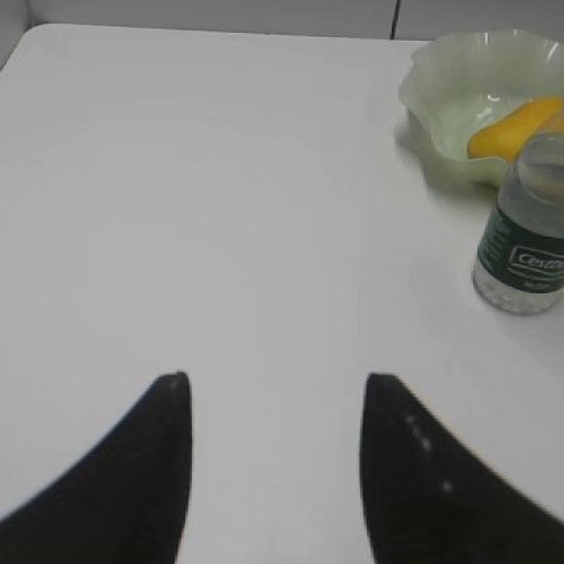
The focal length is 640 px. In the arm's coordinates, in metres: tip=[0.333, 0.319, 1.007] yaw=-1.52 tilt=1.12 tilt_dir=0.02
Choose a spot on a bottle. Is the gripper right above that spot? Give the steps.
Bottle: at (544, 221)
Where the gripper would land: below the picture
Error right in the picture: about 0.174 m
Error up in the picture: about 0.216 m
Picture right, in the arm's axes = (cos(yaw), sin(yaw)) = (cos(-1.52), sin(-1.52)) = (0.051, -0.999)
Picture up, in the arm's axes = (-sin(yaw), cos(yaw)) = (0.999, 0.051)
Move = error right * picture right + error up * picture up = 0.174 * (0.051, -0.999) + 0.216 * (0.999, 0.051) = (0.225, -0.163) m
Goal = tip + move = (0.333, 0.319) + (0.225, -0.163) = (0.558, 0.156) m
Length of the move = sqrt(0.225^2 + (-0.163)^2) = 0.278 m
Lined up (within 0.02 m)? 0.278 >= 0.02, so no
